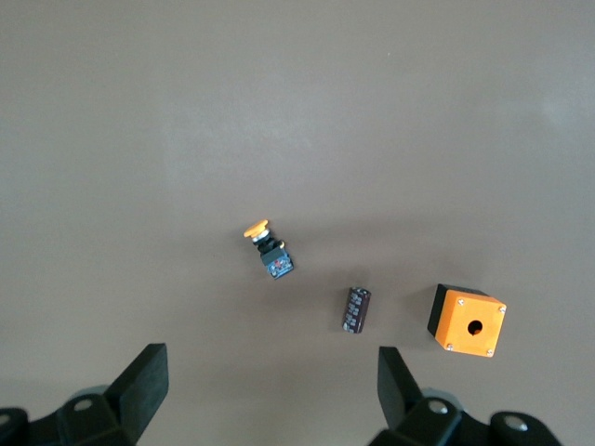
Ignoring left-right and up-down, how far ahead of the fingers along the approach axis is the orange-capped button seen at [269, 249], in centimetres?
33.9 cm
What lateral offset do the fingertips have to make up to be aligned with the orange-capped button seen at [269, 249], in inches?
1.1 in to the left
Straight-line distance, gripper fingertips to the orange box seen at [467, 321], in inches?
16.1 in
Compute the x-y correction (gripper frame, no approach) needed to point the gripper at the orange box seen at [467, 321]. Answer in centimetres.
24.2 cm to the right, 11.0 cm down
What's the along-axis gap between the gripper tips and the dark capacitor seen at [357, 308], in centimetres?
34.3 cm
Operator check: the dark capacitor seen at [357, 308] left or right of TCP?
right
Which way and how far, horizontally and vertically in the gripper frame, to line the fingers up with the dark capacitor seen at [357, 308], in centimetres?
9.7 cm to the right, 10.1 cm down
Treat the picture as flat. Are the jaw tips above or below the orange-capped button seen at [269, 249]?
below
